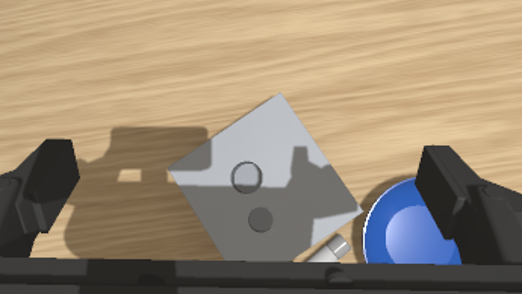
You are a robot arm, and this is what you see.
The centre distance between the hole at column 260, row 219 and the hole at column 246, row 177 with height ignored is 3 cm.
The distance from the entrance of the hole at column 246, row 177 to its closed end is 2 cm.
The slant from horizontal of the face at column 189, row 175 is 0°.
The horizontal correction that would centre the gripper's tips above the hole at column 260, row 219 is 3 cm.
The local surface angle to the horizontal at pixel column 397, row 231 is 0°.
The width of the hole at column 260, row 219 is 2 cm.
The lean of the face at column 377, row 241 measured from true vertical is 59°.
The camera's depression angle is 83°.
